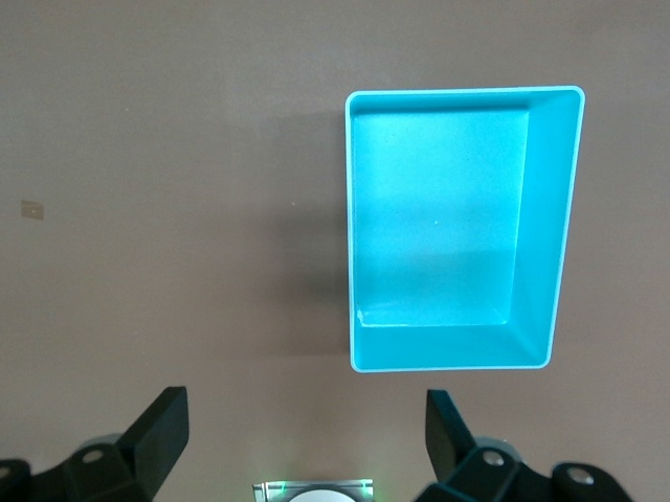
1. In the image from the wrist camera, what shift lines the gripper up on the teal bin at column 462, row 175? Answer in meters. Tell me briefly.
0.176 meters right and 0.118 meters up, then it's aligned.
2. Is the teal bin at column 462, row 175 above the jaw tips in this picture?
Yes.
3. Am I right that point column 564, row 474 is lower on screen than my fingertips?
Yes.
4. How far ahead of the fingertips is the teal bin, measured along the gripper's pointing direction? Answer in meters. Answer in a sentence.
I'd say 0.374 meters.
